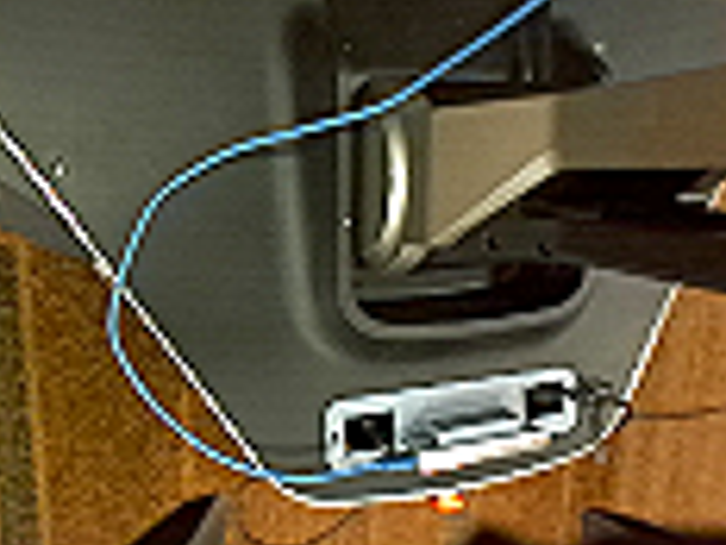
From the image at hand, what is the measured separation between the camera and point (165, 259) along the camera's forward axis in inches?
14.29

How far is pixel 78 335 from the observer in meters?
0.636

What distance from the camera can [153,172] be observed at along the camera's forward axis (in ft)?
1.166

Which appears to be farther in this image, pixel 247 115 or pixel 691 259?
pixel 247 115

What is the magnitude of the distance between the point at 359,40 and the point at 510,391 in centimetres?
30.3

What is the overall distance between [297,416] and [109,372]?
1.161 feet

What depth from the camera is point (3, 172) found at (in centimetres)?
33.2

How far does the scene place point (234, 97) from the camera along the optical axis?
369 millimetres

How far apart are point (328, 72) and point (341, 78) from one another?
0.023 m

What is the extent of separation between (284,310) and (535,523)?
797 millimetres

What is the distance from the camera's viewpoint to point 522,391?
48.8 cm

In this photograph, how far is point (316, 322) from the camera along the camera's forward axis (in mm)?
404

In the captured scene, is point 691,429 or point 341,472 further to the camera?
point 691,429

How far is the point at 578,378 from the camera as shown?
51.3 centimetres

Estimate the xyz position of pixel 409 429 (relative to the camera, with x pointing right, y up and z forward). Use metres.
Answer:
(0.035, -0.121, 0.443)

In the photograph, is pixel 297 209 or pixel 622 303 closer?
pixel 297 209

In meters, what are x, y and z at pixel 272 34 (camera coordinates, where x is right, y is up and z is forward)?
(-0.061, 0.159, 0.374)
